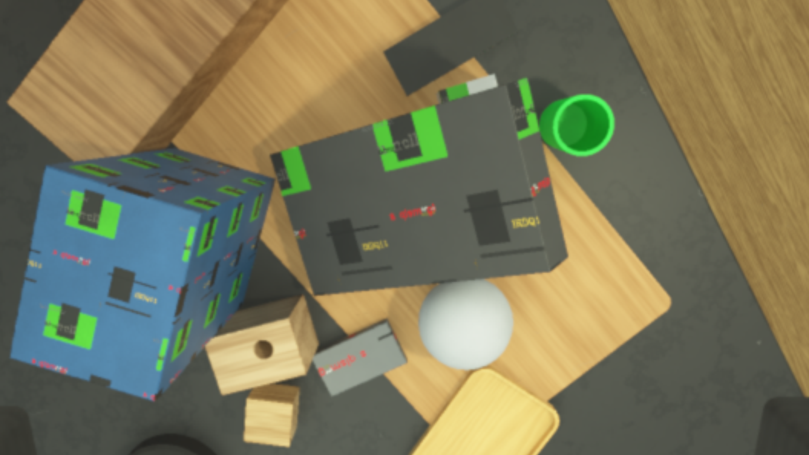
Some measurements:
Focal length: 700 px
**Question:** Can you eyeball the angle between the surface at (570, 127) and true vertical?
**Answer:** 90°

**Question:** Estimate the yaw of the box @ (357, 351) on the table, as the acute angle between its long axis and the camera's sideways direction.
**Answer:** 26°

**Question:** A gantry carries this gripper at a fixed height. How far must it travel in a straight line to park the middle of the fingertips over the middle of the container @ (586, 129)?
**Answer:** 12cm

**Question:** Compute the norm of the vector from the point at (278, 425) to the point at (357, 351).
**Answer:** 8cm

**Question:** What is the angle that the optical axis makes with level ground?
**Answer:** 81°

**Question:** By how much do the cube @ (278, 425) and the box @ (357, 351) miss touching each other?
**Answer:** 2cm

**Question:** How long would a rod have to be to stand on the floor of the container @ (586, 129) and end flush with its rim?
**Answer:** 5cm

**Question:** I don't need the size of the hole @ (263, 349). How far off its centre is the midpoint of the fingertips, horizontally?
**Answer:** 14cm

